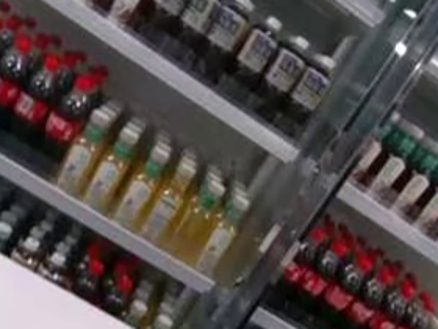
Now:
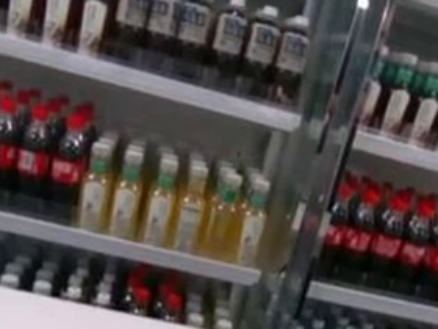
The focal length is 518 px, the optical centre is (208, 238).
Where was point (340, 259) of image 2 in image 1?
[292, 295]
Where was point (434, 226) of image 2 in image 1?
[388, 293]
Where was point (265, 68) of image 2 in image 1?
[279, 94]
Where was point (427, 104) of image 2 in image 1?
[419, 179]
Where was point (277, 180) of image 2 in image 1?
[258, 203]
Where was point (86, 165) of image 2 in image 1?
[81, 128]
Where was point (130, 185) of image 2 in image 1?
[117, 161]
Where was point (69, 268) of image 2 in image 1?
[35, 218]
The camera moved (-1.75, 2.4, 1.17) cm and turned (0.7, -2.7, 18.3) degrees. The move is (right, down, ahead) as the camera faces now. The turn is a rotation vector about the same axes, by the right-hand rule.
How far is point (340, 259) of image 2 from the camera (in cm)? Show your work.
In image 1: (292, 295)
Lens distortion: small
Corrected for the turn = (292, 295) rotated by (-0.7, 2.7, -18.3) degrees = (332, 268)
Disparity in y = 268 − 259 = 9 px, too small to triangulate
Depth by eye ≈ 124.1 cm
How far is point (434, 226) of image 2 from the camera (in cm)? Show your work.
In image 1: (388, 293)
Lens distortion: small
Corrected for the turn = (388, 293) rotated by (-0.7, 2.7, -18.3) degrees = (425, 236)
Disparity in y = 236 − 226 = 10 px
Pixels from centre = 236 − 238 = -2 px
Depth = (focal length × move down − pixels from centre × move ahead) / disparity = (518 × 2.4 − (-2) × 1.17) / 10 = (1243.2 − (-2.34)) / 10 = 1245.54 / 10 = 124.6 cm
